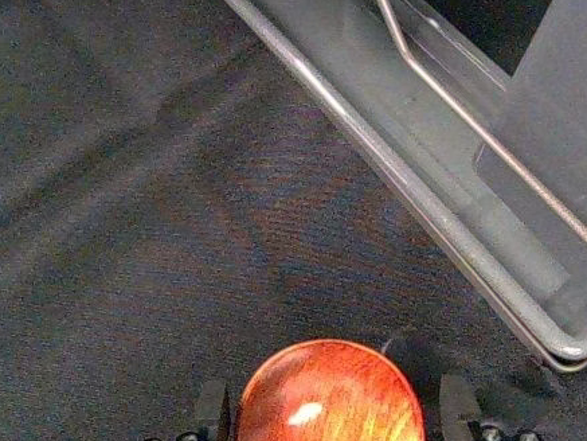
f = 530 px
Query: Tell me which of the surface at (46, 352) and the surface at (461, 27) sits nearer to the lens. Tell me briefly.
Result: It's the surface at (46, 352).
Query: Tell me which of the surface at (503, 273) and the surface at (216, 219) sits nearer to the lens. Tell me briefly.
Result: It's the surface at (503, 273).
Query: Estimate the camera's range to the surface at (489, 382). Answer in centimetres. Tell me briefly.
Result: About 19.1 centimeters from the camera.
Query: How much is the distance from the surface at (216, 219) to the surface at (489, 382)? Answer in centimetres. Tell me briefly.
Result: I get 12.0 centimeters.
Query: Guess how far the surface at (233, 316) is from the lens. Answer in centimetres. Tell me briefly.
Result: 20.3 centimeters.
